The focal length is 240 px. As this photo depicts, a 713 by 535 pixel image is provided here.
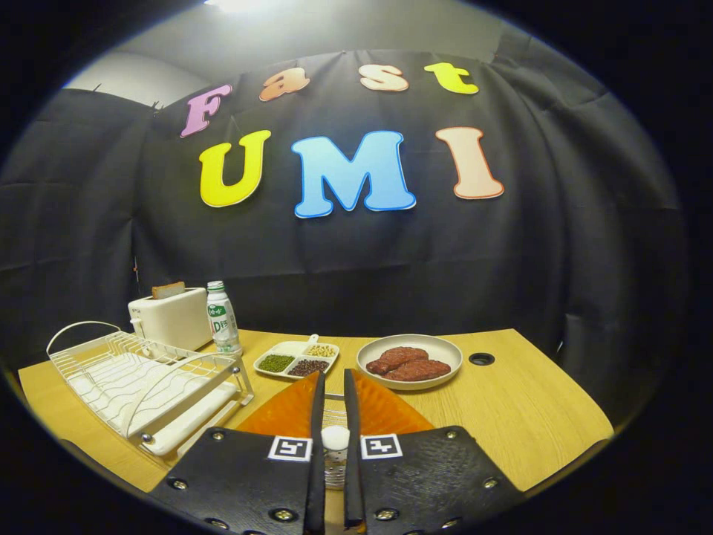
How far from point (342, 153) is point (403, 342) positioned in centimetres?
62.1

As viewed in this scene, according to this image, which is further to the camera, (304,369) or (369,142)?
(369,142)

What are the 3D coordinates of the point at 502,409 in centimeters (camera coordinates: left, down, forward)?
(-21.5, 22.6, 24.0)

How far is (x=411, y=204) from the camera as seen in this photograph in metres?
0.656

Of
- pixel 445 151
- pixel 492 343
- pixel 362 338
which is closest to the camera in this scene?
pixel 492 343

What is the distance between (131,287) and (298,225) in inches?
34.68

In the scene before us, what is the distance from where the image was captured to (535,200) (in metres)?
0.587

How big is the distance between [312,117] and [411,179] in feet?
1.383

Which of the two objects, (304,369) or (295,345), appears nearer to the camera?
(304,369)

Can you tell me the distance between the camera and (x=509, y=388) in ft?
0.941

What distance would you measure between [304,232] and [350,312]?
0.974ft

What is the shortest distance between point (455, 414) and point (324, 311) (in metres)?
0.504

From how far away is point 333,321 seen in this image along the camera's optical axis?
0.694 m

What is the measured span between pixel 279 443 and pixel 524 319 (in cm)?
80.7

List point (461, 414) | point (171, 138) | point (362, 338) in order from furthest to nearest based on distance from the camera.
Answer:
point (171, 138), point (362, 338), point (461, 414)

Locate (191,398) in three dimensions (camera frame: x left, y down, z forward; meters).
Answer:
(0.190, 0.176, 0.195)

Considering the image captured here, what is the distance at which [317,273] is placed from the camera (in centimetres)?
69.2

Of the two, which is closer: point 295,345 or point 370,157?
point 295,345

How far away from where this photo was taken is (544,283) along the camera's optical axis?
601 mm

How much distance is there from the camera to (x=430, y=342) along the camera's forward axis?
486mm

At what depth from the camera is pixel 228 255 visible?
71.4 cm

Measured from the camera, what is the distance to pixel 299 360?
1.488ft

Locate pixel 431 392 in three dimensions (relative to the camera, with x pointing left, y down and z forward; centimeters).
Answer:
(-12.3, 22.4, 32.5)
